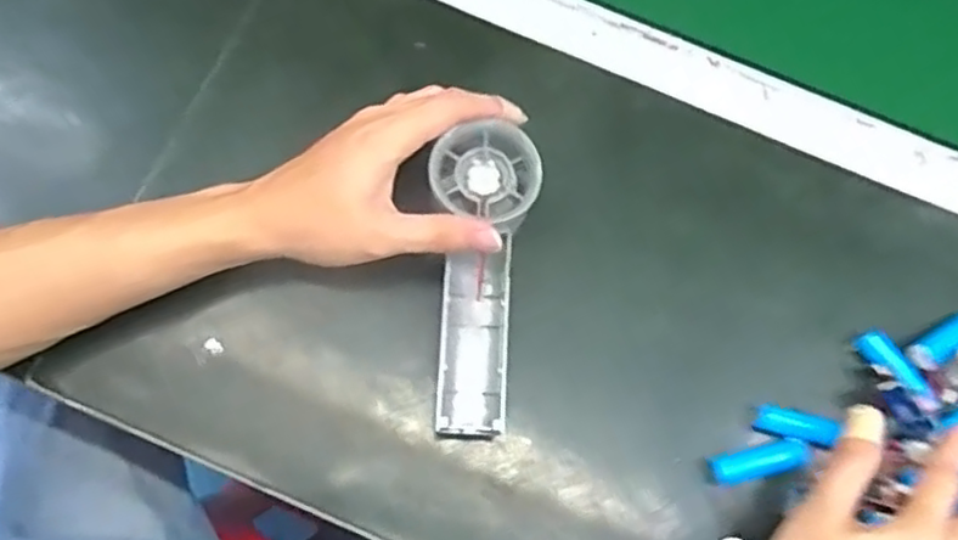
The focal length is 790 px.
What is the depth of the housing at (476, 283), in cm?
41.1
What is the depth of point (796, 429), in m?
0.423
